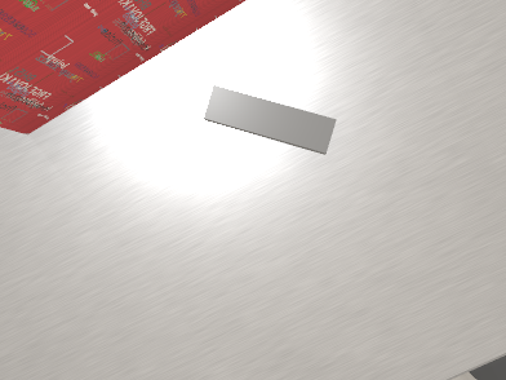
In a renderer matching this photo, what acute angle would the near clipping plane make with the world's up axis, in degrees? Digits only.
84

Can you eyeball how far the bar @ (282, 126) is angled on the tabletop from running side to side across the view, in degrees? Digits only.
17

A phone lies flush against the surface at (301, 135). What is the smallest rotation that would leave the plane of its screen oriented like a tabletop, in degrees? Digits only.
0

